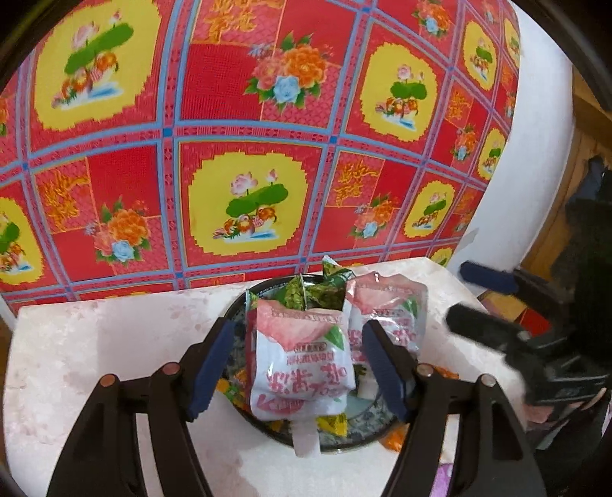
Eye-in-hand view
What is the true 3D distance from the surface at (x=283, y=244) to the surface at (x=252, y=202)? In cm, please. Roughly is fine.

About 7 centimeters apart.

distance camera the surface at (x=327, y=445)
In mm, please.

I'd estimate 118 millimeters.

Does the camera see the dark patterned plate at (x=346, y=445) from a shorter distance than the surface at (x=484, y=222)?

yes

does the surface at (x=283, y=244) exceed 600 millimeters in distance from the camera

no

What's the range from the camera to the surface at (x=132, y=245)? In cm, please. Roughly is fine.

I'd estimate 18 centimeters.

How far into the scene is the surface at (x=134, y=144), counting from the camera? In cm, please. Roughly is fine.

It's 13 centimeters away.

